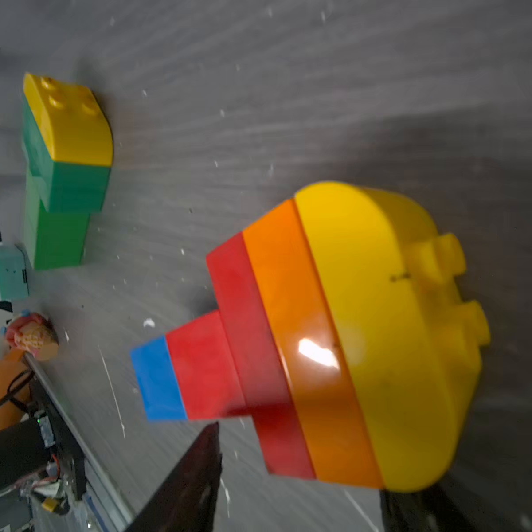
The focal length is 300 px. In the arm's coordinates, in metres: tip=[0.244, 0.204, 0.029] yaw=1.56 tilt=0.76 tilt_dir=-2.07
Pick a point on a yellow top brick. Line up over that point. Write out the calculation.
Yellow top brick: at (72, 123)
Going straight down, the gripper lands at: (334, 414)
Gap right in the picture ≈ -0.168 m
Gap up in the picture ≈ 0.118 m
Picture right, in the arm's axes = (cos(yaw), sin(yaw)) = (cos(1.56), sin(1.56)) = (0.011, 1.000)
Picture up, in the arm's axes = (-sin(yaw), cos(yaw)) = (-1.000, 0.011)
Move = gap right · picture right + gap up · picture up = -0.168 · (0.011, 1.000) + 0.118 · (-1.000, 0.011) = (-0.120, -0.167) m
Target = tip + move = (0.244, 0.204) + (-0.120, -0.167) = (0.124, 0.037) m
Length of the move = √((-0.120)² + (-0.167)²) = 0.206 m
Lined up to begin with (within 0.02 m)? 0.206 ≥ 0.02, so no
